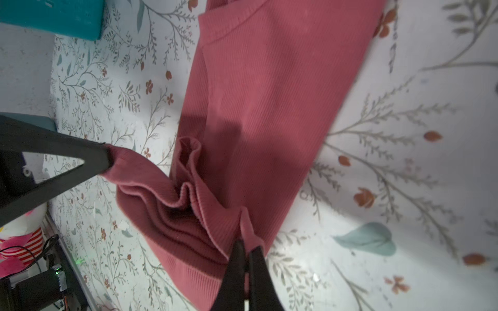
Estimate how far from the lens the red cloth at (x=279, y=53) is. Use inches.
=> 4.5
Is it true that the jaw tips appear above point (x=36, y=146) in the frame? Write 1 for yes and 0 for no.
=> 0
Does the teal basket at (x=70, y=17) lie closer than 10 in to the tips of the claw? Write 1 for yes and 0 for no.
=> 0
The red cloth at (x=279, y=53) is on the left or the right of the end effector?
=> right
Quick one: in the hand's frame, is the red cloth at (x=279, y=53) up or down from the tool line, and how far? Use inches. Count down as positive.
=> -3.5
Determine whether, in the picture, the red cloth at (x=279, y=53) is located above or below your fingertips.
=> above
